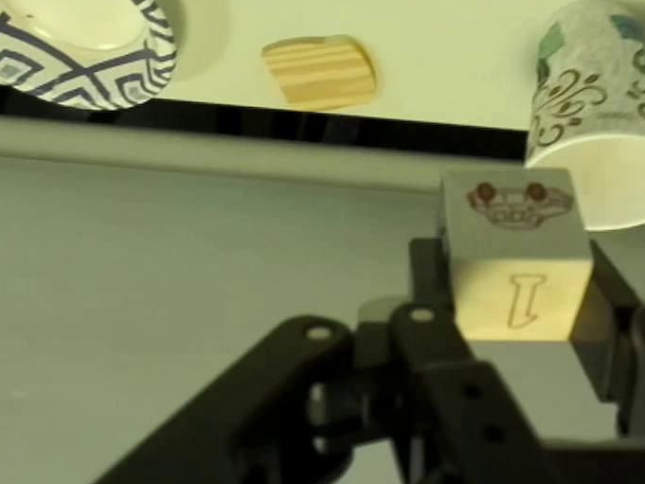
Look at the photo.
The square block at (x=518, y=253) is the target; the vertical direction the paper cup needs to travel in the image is down.
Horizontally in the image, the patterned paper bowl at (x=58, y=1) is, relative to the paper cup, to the left.
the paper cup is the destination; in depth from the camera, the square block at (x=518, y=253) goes farther
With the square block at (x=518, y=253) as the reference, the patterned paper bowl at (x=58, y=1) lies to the left in the picture.
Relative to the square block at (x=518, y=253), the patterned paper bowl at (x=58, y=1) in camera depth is farther.
